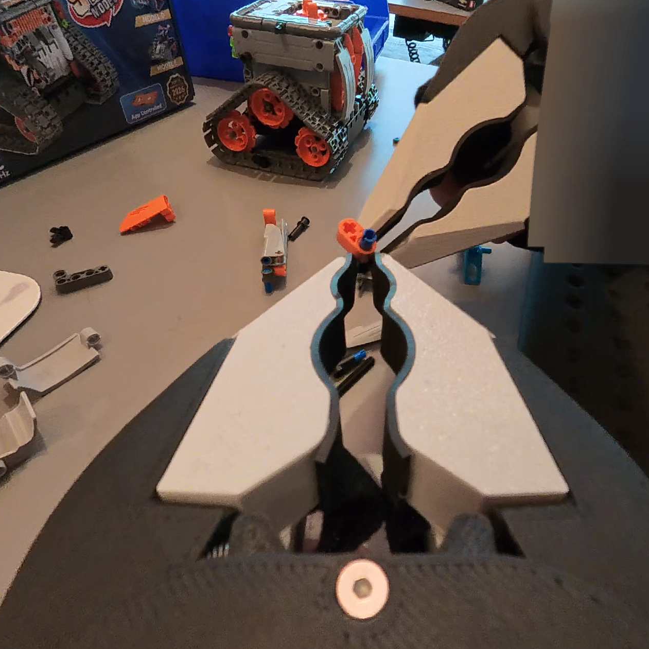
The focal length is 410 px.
please estimate depth for the spot at pixel (53, 640)
A rough figure will do.
5 cm, roughly.
Find the depth of the spot at pixel (507, 181). A rough figure will do.
It's roughly 15 cm from the lens.
What's the distance from my viewpoint to the spot at pixel (146, 394)? A rough figure will do.
About 23 cm.
